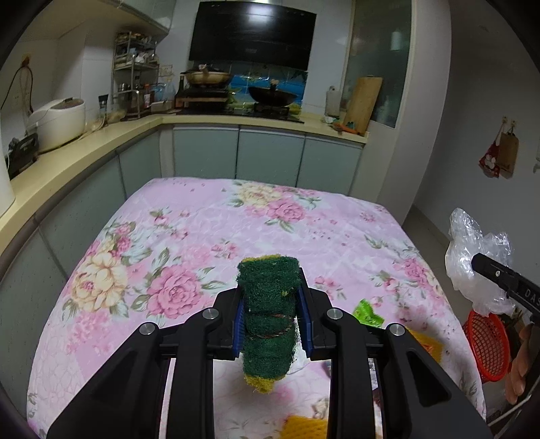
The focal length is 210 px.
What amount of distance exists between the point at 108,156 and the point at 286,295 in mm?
728

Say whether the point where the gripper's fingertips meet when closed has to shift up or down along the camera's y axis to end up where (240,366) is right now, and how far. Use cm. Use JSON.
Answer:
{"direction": "down", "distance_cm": 11.3}

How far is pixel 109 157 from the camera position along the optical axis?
0.51 meters

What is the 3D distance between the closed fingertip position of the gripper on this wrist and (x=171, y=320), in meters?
0.16

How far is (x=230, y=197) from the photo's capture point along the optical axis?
0.43m

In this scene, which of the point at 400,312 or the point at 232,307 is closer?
the point at 232,307

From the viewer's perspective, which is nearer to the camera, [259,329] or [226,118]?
[259,329]

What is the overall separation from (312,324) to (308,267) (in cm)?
24.9

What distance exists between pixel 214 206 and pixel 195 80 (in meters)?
1.03

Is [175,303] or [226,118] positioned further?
[226,118]

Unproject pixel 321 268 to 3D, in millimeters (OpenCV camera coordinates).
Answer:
(81, 69, 313)

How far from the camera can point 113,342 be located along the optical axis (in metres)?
0.16

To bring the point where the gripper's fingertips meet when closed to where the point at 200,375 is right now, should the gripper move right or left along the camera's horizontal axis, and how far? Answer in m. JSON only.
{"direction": "left", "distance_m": 0.019}

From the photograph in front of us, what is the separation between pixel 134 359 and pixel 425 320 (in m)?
0.36

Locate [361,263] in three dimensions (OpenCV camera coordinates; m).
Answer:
(0.157, 0.067, 0.328)

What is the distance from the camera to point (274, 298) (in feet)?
0.28

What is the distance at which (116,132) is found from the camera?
0.59m

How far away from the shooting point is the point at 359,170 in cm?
118.1

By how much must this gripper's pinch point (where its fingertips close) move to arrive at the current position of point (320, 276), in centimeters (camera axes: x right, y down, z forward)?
(7.7, 4.3, 17.0)

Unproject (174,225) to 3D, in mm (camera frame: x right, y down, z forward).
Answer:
(-167, 1, 339)

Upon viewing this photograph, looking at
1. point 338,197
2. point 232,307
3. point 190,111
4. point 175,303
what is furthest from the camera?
point 190,111

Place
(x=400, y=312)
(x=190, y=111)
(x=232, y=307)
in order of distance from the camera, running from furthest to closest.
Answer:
(x=190, y=111), (x=400, y=312), (x=232, y=307)

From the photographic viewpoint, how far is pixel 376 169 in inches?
39.94

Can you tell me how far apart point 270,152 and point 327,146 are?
32.7cm

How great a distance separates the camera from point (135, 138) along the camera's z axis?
2.222 feet

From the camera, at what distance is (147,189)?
0.41 m

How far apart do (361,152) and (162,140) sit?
1162 millimetres
